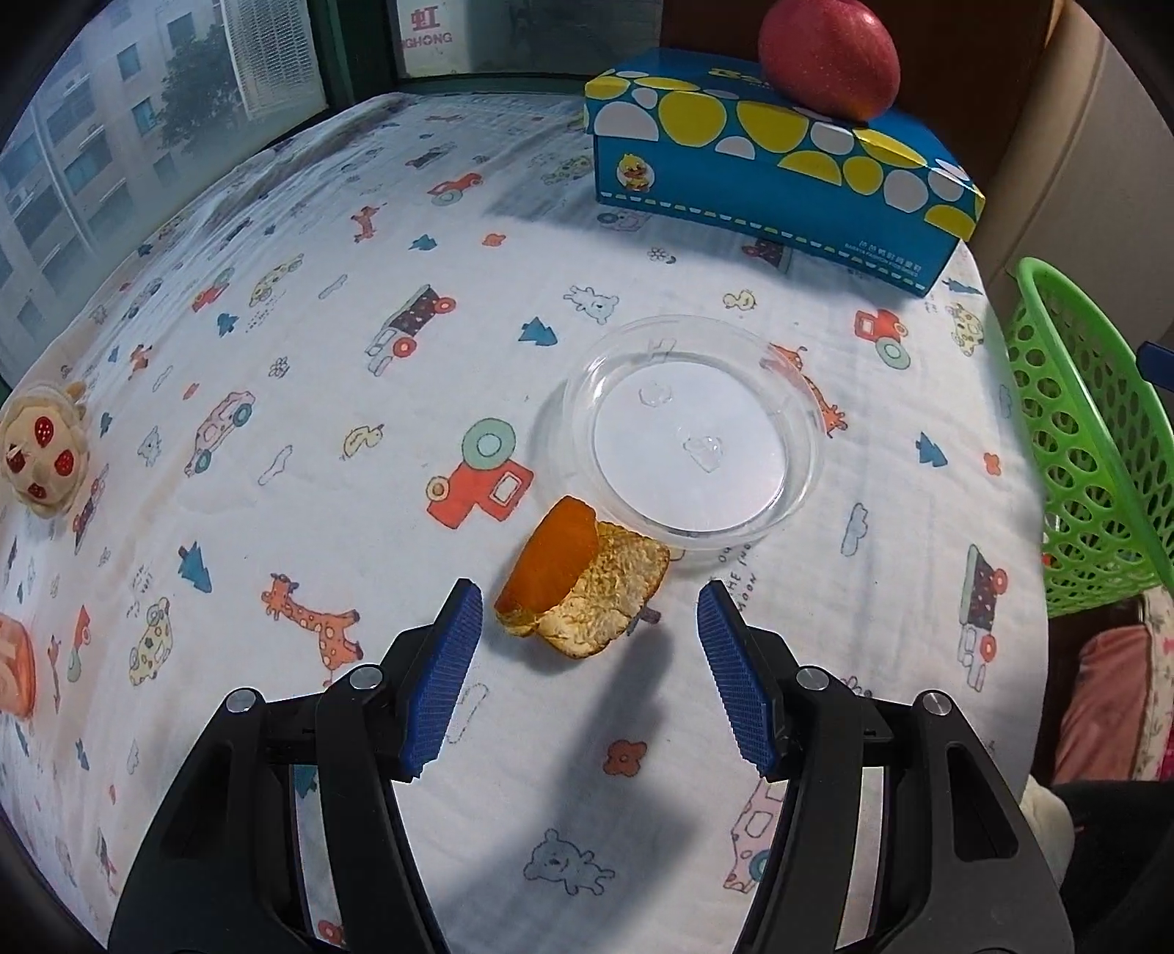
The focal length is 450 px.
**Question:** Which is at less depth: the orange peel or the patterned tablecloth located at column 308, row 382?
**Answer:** the orange peel

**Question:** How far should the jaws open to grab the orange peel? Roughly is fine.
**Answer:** 4 centimeters

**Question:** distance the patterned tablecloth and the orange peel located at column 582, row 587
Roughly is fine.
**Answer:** 16 centimeters

